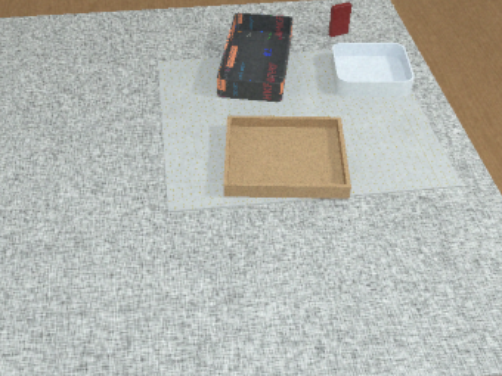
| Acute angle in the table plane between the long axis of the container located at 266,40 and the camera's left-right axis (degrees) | 83° |
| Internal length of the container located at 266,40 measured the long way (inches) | 8.5 inches |
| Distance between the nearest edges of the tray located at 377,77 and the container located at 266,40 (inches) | 3.0 inches |
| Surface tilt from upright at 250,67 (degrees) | 90° |
